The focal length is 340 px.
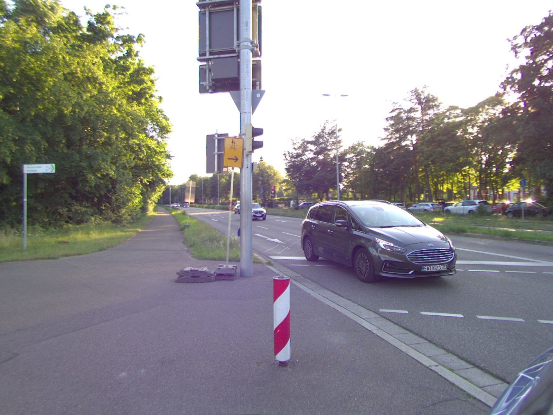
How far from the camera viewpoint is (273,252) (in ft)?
37.1

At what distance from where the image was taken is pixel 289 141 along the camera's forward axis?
59206 mm

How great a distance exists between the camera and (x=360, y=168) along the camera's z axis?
75566 millimetres

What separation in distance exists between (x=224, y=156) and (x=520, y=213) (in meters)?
33.5

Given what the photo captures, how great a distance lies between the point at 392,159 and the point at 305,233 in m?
63.5

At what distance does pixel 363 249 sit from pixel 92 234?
40.1 ft

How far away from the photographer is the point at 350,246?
7.62 m

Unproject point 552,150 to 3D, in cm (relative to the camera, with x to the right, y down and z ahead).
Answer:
(1942, -385, 2544)

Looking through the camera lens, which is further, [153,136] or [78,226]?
[153,136]

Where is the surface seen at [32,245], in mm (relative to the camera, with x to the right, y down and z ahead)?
(-7612, 1134, 10253)

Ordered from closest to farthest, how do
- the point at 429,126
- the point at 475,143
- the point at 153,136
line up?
the point at 153,136 → the point at 475,143 → the point at 429,126

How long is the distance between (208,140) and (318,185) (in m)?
52.5

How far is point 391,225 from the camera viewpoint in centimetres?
721

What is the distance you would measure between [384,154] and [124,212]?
5639 cm

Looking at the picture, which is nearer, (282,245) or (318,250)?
(318,250)

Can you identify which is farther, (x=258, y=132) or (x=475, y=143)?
(x=475, y=143)

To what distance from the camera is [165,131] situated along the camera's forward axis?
2806 cm

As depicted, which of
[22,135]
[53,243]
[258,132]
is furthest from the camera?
[22,135]

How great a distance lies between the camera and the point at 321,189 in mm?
54080

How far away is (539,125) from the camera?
25.1 m

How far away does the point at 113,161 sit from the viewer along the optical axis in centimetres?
1890

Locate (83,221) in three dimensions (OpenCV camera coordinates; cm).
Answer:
(-1135, 82, 1949)

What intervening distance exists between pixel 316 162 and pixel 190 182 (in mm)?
43874
